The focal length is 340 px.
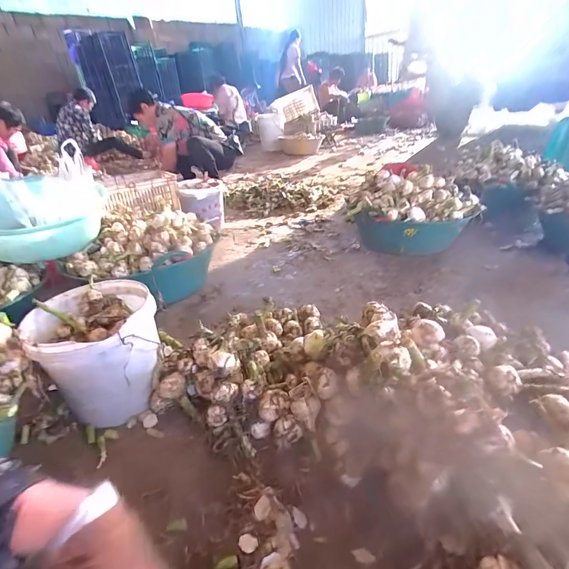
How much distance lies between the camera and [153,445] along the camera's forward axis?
68.2 centimetres

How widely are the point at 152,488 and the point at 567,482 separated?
613 mm

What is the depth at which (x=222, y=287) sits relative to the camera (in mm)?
1199

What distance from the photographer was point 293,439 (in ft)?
2.058

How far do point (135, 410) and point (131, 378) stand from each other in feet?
0.331

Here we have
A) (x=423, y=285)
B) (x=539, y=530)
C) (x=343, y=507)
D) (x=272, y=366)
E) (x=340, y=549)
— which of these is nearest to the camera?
(x=539, y=530)

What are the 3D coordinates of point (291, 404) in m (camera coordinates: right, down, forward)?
(0.014, 0.234, 0.657)

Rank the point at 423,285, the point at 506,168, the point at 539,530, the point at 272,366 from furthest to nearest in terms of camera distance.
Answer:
the point at 506,168
the point at 423,285
the point at 272,366
the point at 539,530

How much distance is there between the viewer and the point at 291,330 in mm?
919

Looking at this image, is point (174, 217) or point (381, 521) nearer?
point (381, 521)

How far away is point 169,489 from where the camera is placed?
0.597 metres

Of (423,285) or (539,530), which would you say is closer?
(539,530)

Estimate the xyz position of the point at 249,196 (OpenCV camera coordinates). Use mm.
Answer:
(-219, -555, 2114)

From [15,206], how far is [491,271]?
153.8 centimetres

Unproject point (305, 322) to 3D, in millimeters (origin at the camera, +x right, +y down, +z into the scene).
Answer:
(58, 104, 926)

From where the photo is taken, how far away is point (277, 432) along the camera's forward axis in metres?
0.634

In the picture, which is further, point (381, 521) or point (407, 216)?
point (407, 216)

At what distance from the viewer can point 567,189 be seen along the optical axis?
1244 millimetres

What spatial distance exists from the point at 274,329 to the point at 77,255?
0.674 meters

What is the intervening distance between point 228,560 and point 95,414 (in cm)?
41.4

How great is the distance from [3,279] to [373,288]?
1.101 m

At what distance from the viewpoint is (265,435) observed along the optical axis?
66.3 cm

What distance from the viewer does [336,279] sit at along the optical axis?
1.223m
